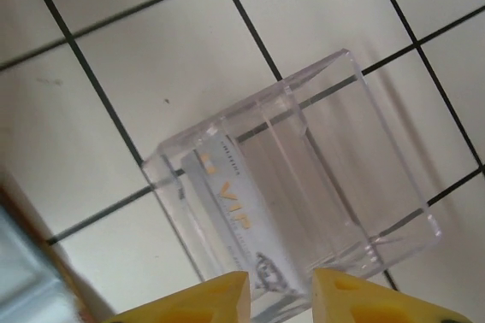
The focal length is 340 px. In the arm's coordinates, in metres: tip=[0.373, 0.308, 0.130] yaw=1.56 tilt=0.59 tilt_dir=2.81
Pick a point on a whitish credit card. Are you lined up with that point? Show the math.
Whitish credit card: at (227, 202)
Where the gripper would land: (243, 241)
Offset right in the picture: about -0.009 m
Offset up in the picture: about 0.022 m
Picture right, in the arm's axes = (cos(yaw), sin(yaw)) = (cos(1.56), sin(1.56)) = (0.011, 1.000)
Picture up, in the arm's axes = (-sin(yaw), cos(yaw)) = (-1.000, 0.011)
Move = offset right * picture right + offset up * picture up = -0.009 * (0.011, 1.000) + 0.022 * (-1.000, 0.011) = (-0.022, -0.009) m
Target = tip + move = (0.373, 0.308) + (-0.022, -0.009) = (0.351, 0.299) m
Distance to move = sqrt((-0.022)^2 + (-0.009)^2) = 0.024 m
Lined up (within 0.02 m)? 0.024 >= 0.02, so no
